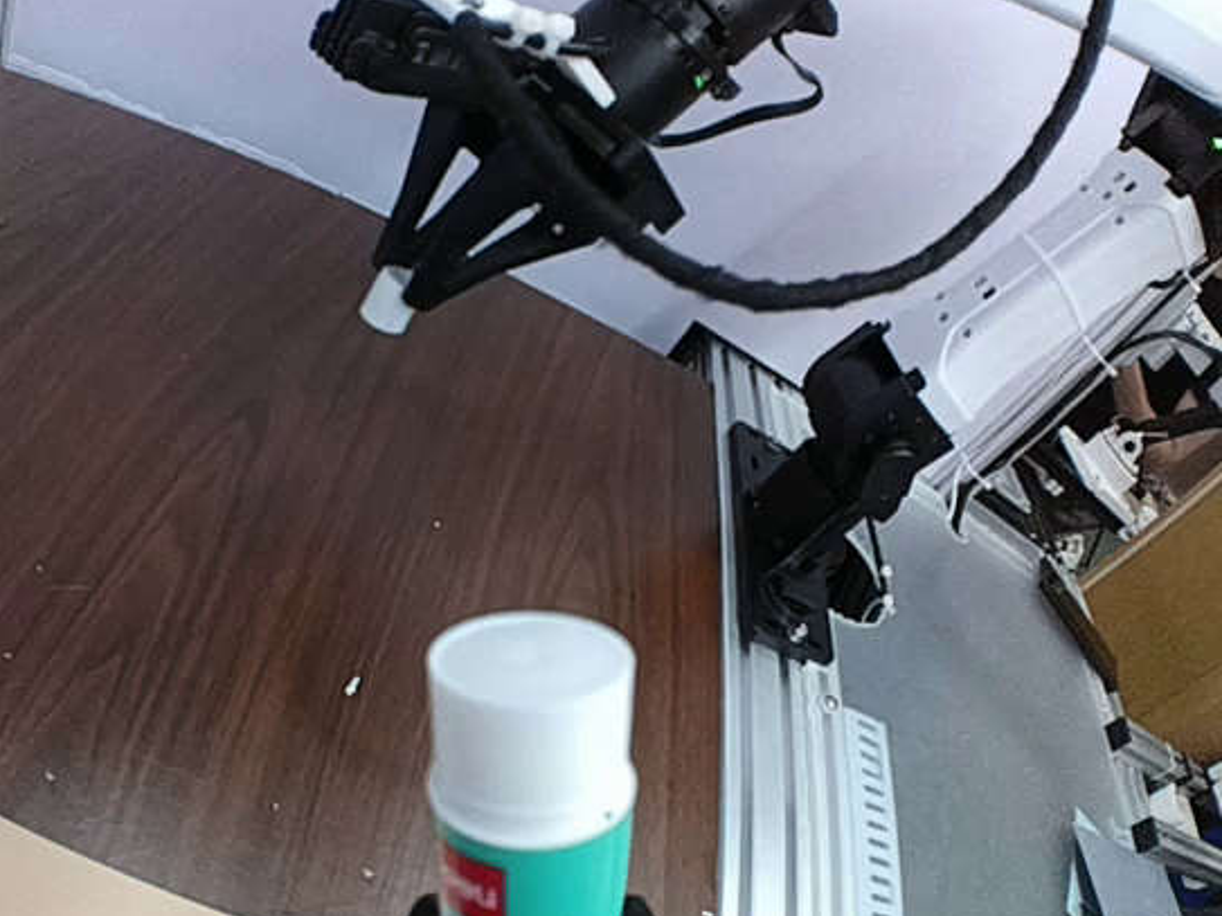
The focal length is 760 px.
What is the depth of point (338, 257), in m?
0.470
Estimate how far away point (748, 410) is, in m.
0.584
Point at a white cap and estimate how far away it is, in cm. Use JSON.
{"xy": [534, 773], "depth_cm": 5.9}
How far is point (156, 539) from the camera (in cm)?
29.3
